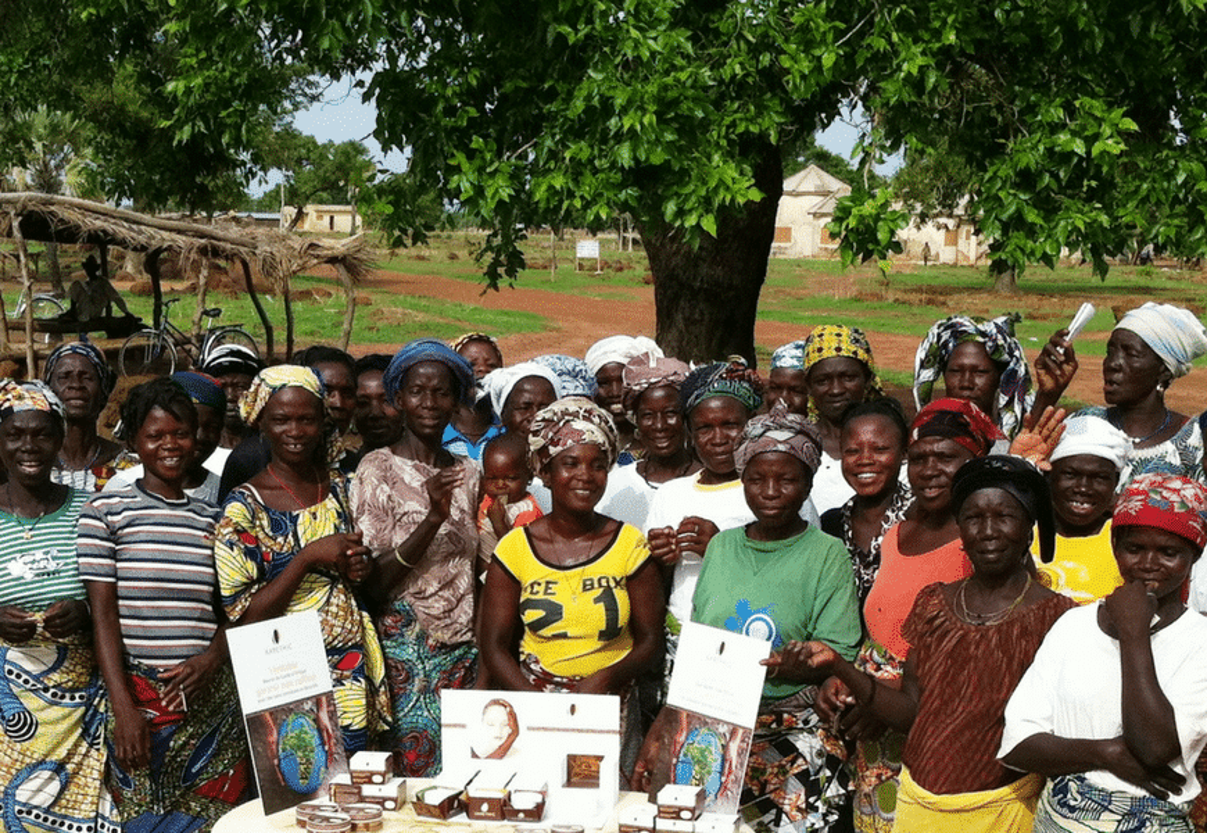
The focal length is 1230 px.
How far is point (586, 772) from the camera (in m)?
3.35
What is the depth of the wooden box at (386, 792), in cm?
336.5
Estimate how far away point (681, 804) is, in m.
3.15
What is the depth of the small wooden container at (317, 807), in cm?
331.2
